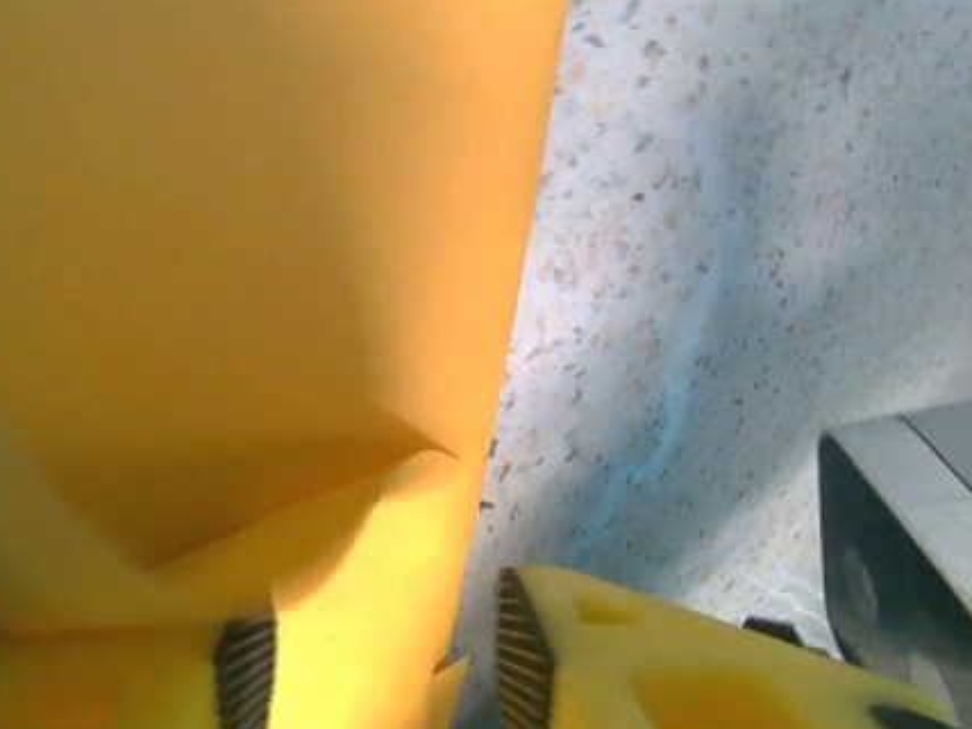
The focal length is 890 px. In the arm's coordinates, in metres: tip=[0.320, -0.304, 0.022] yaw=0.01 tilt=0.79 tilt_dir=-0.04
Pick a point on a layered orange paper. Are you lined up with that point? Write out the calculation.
Layered orange paper: at (148, 203)
Where the gripper would land, going straight down: (341, 572)
Error right in the picture ≈ -0.016 m
Error up in the picture ≈ 0.048 m
Picture right, in the arm's axes = (cos(yaw), sin(yaw)) = (cos(0.01), sin(0.01)) = (1.000, 0.010)
Picture up, in the arm's axes = (-sin(yaw), cos(yaw)) = (-0.010, 1.000)
Move = error right * picture right + error up * picture up = -0.016 * (1.000, 0.010) + 0.048 * (-0.010, 1.000) = (-0.016, 0.048) m
Target = tip + move = (0.320, -0.304) + (-0.016, 0.048) = (0.304, -0.256) m
Distance to move = sqrt((-0.016)^2 + 0.048^2) = 0.051 m
Lined up (within 0.02 m)? 0.051 >= 0.02, so no
